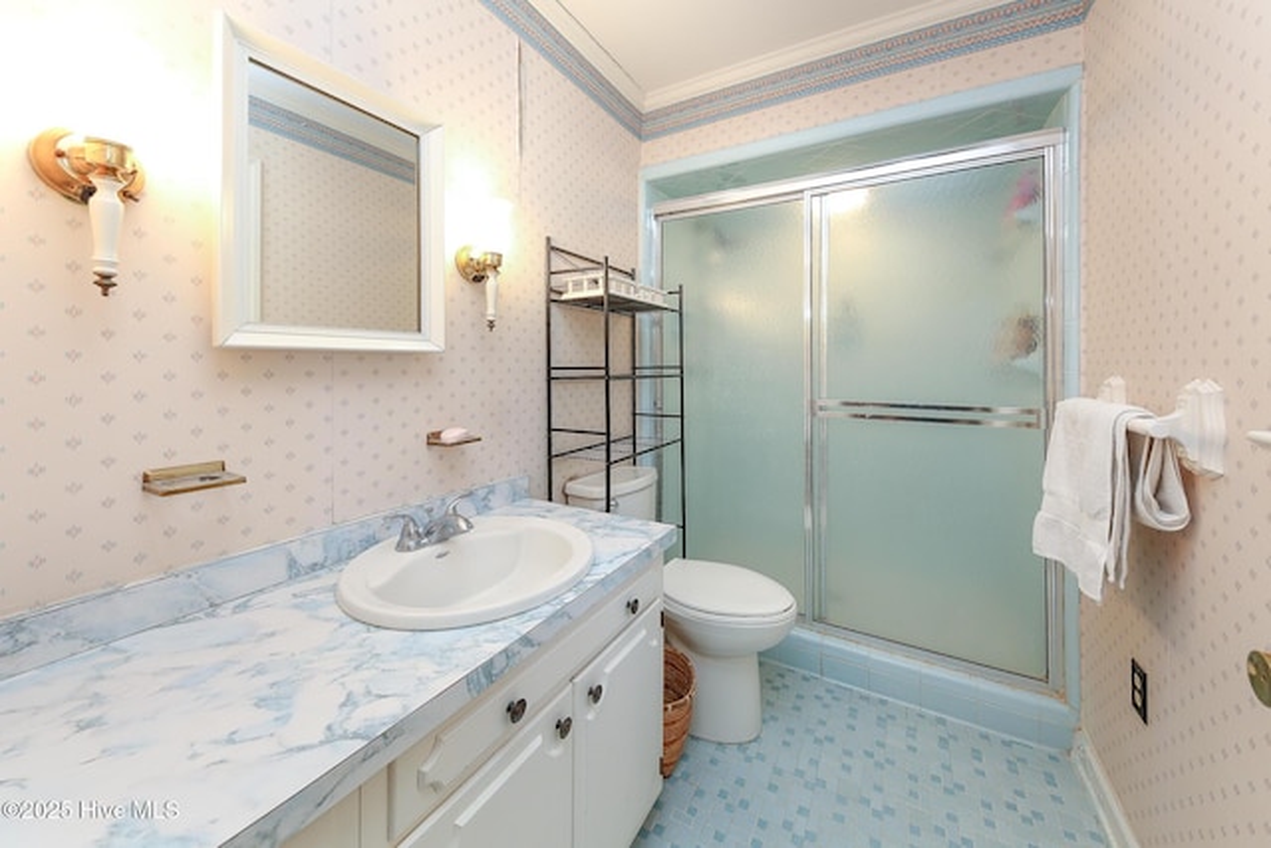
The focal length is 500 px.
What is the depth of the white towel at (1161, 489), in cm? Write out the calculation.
Endpoints: (1146, 436), (1167, 532)
True size ≈ 20.4 cm
Apparent size = √((1167 − 1146)² + (532 − 436)²) = 98 px
Depth = focal length × true size ÷ apparent size = 500 × 20.4 ÷ 98 = 104.1 cm
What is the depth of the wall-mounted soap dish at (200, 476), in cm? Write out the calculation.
Endpoints: (142, 489), (244, 476)
True size ≈ 18.4 cm
Apparent size = √((244 − 142)² + (489 − 476)²) = 103 px
Depth = focal length × true size ÷ apparent size = 500 × 18.4 ÷ 103 = 89.3 cm
